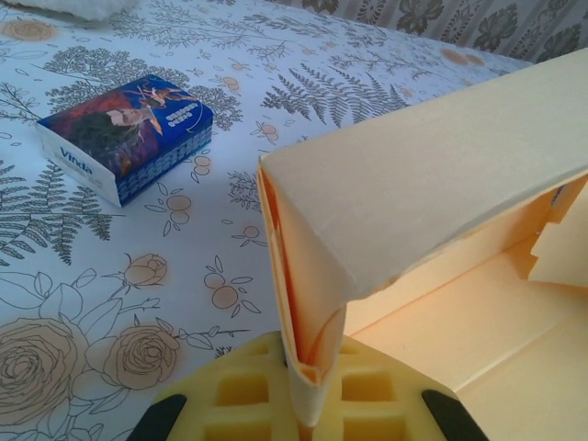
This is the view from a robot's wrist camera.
Could you tell me whether the small blue printed carton would fit into a gap 0.03 m wide? Reply YES or NO. NO
Is it the small blue printed carton or the paper box at (464, 169) that's farther from the camera? the small blue printed carton
how long is the small blue printed carton 0.077 m
